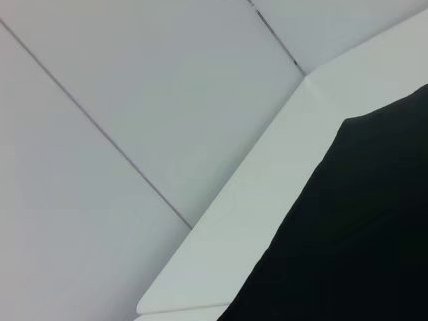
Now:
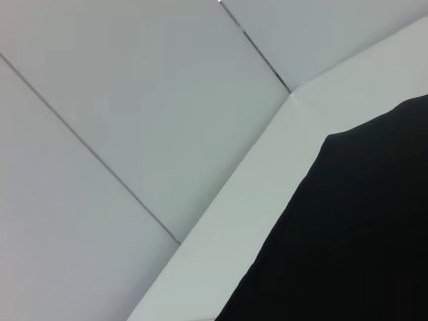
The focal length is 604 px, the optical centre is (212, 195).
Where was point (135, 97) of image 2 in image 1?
[147, 78]
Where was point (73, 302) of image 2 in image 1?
[83, 285]
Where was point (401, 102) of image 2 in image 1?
[421, 86]
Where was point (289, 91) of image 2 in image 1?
[304, 74]
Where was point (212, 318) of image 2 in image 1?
[226, 304]
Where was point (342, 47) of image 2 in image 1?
[359, 29]
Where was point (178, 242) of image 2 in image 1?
[190, 226]
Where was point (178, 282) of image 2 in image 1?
[190, 267]
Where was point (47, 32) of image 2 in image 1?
[58, 10]
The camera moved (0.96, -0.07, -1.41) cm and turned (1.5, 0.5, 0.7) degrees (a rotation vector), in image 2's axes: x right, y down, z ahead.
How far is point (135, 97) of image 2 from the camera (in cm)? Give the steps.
In image 1: (147, 78)
Lens distortion: small
Corrected for the turn = (147, 78) rotated by (-1.5, -0.5, -0.7) degrees = (141, 95)
Parallax in x = 141 - 135 = 6 px, too small to triangulate
Estimated depth ~ 95.3 cm
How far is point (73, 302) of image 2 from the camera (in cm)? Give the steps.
In image 1: (83, 285)
Lens distortion: small
Corrected for the turn = (83, 285) rotated by (-1.5, -0.5, -0.7) degrees = (78, 303)
Parallax in x = 78 - 73 = 5 px, too small to triangulate
Estimated depth ~ 84.8 cm
